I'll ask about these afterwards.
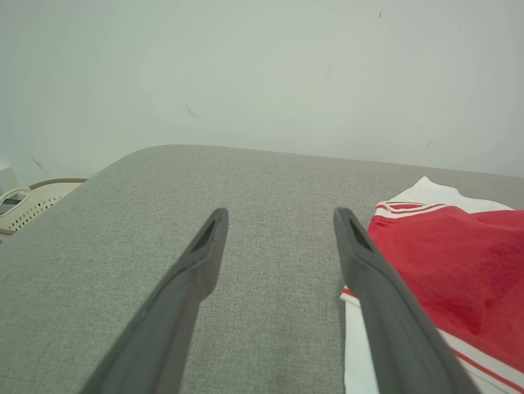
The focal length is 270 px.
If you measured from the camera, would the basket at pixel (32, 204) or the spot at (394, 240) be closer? Of the two, the basket at pixel (32, 204) and the spot at (394, 240), the one nearest the camera is the spot at (394, 240).
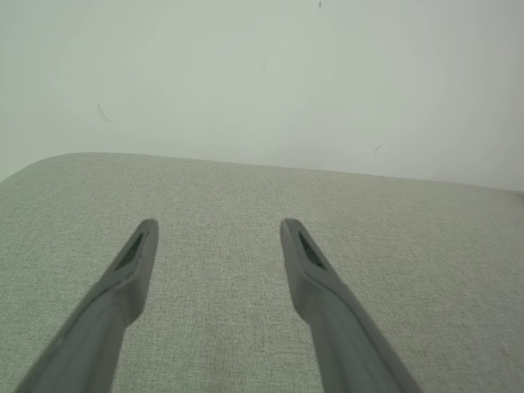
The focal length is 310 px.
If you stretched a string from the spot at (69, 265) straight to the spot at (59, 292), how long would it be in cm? The Euclidean distance from the spot at (69, 265) to the spot at (59, 292) measures 2.7cm.
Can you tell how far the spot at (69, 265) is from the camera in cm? The spot at (69, 265) has a depth from the camera of 22.6cm.
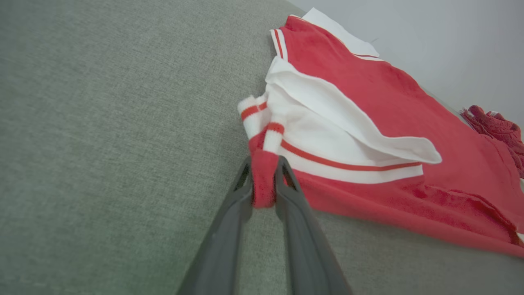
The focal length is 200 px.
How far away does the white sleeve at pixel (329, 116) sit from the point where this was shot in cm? As far as I can tell, the white sleeve at pixel (329, 116) is 14.8cm from the camera.
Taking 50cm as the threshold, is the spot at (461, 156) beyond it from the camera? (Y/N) N.
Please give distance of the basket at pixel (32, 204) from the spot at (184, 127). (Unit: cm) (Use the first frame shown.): The estimated distance from the spot at (184, 127) to the basket at pixel (32, 204) is 45.2cm.
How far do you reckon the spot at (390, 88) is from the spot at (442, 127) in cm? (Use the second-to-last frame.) The direct distance between the spot at (390, 88) and the spot at (442, 127) works out to 14.1cm.
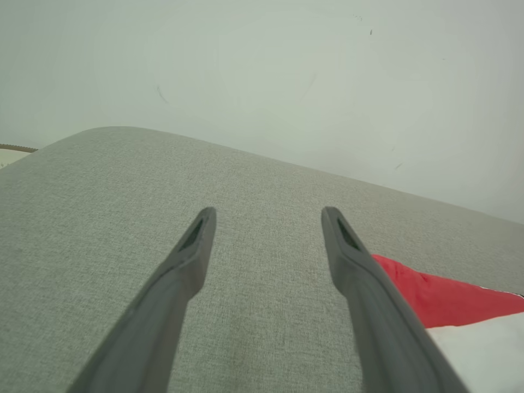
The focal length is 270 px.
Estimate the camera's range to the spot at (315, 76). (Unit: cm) Looking through the camera, the spot at (315, 76) is about 52.3cm away.
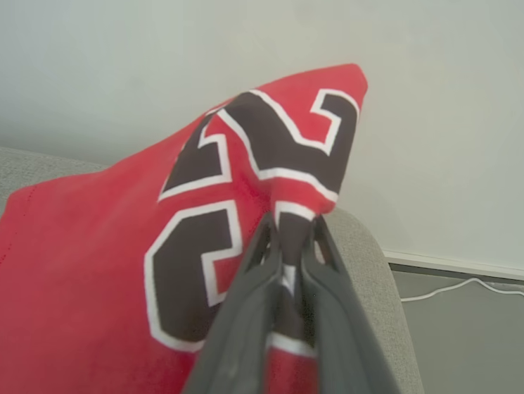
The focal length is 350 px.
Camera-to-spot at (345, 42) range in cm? The distance between the camera and the spot at (345, 42) comes out to 34.4cm.
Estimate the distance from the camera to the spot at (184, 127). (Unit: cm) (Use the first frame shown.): The z-distance from the camera to the spot at (184, 127) is 62.0cm.
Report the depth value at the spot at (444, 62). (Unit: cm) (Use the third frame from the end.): The spot at (444, 62) has a depth from the camera of 55.0cm.
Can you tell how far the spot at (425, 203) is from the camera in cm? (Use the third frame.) From where the picture was taken, the spot at (425, 203) is about 15.6cm away.
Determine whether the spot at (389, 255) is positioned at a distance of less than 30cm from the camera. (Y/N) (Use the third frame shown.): Y.
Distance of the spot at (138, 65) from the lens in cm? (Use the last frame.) The spot at (138, 65) lies at roughly 37.4cm from the camera.
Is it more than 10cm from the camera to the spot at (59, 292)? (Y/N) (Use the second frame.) Y.
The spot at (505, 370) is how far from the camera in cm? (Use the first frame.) From the lens, the spot at (505, 370) is about 15.6cm away.
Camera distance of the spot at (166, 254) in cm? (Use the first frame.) Seen from the camera, the spot at (166, 254) lies at a depth of 24.3cm.
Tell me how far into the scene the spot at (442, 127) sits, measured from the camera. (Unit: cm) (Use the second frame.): As far as I can tell, the spot at (442, 127) is 66.0cm from the camera.
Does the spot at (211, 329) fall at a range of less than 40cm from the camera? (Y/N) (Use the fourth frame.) Y.
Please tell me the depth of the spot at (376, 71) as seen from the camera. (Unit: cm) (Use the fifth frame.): The spot at (376, 71) lies at roughly 37.1cm from the camera.
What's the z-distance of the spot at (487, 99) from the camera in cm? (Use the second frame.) The estimated depth of the spot at (487, 99) from the camera is 64.5cm.
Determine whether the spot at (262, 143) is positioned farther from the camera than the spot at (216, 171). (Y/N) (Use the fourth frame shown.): Y.
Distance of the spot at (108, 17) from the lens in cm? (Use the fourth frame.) The spot at (108, 17) is at a depth of 48.4cm.
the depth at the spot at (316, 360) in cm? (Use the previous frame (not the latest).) The z-distance from the camera to the spot at (316, 360) is 17.5cm.
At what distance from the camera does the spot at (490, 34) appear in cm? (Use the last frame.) The depth of the spot at (490, 34) is 32.9cm.
